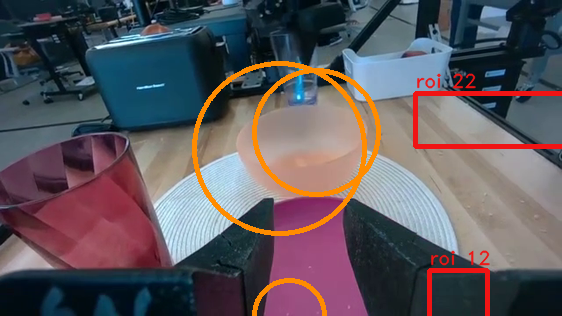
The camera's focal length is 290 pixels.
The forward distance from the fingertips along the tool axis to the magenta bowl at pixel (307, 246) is 6.1 inches.
